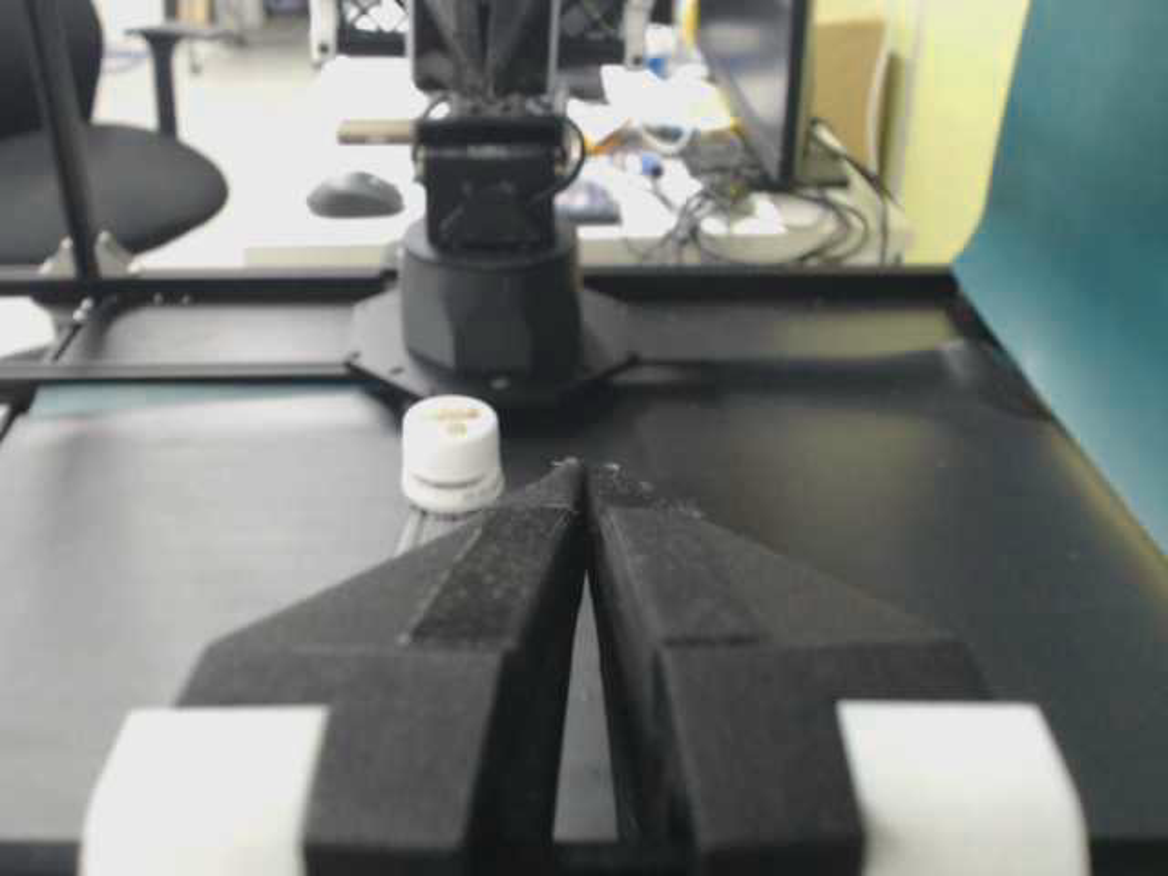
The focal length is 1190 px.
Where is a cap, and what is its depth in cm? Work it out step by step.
Location: (449, 449)
Endpoints: (451, 395), (451, 511)
Apparent size = 511 - 395 = 116 px
Physical size ≈ 4.0 cm
Depth = focal length × physical size / apparent size = 1190 × 4.0 / 116 = 41.0 cm
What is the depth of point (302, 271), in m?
0.973
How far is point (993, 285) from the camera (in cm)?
89.5
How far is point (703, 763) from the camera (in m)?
0.078
